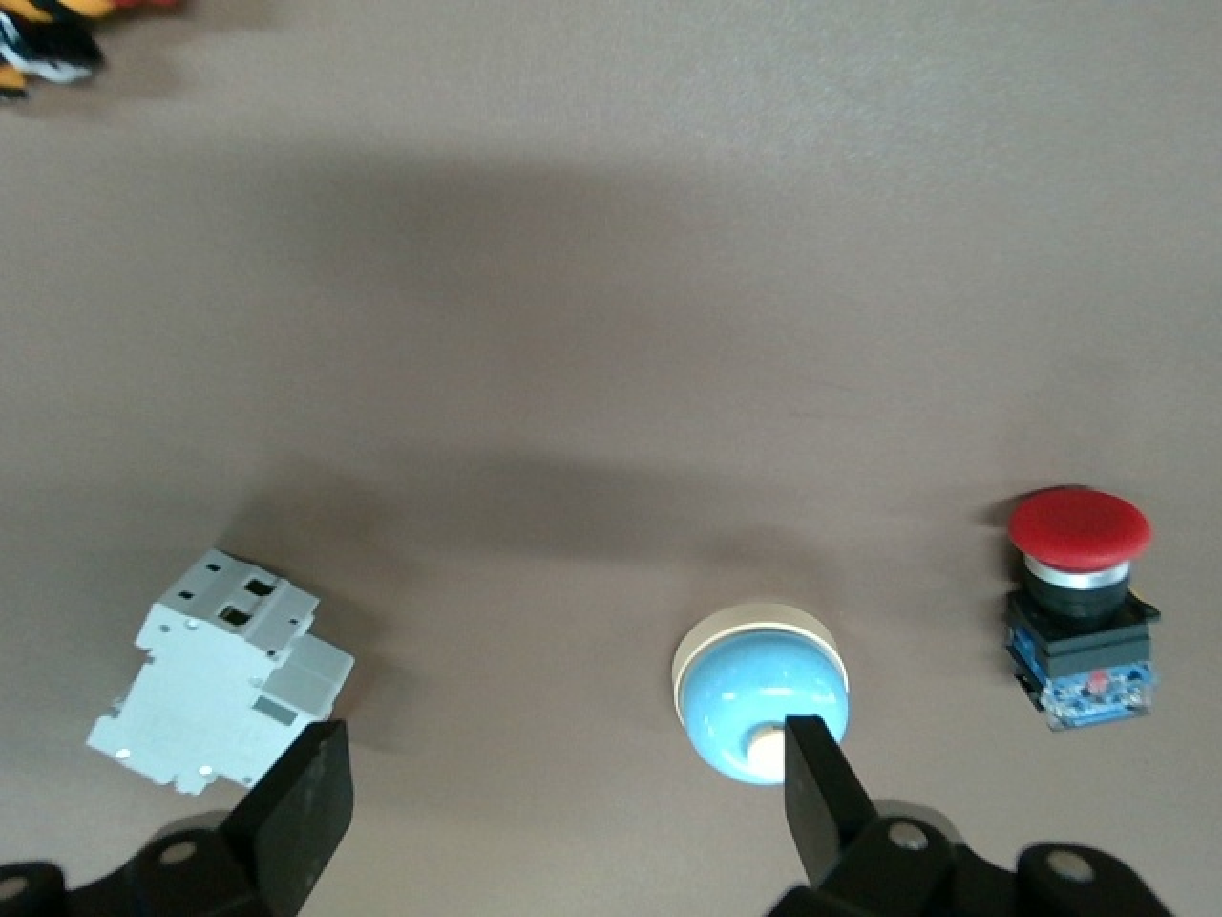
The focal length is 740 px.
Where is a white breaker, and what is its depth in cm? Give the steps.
Location: (235, 677)
Opposite edges: (177, 790), (280, 579)
Size in the image = √((280 - 177)² + (790 - 579)²) = 235 px
Physical size ≈ 8.4 cm
Depth = focal length × physical size / size in the image = 740 × 8.4 / 235 = 26.5 cm
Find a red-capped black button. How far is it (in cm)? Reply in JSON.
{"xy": [1075, 530], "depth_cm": 22.5}
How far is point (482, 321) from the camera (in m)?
0.230
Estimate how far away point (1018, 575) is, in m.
0.260
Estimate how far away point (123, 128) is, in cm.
21.0
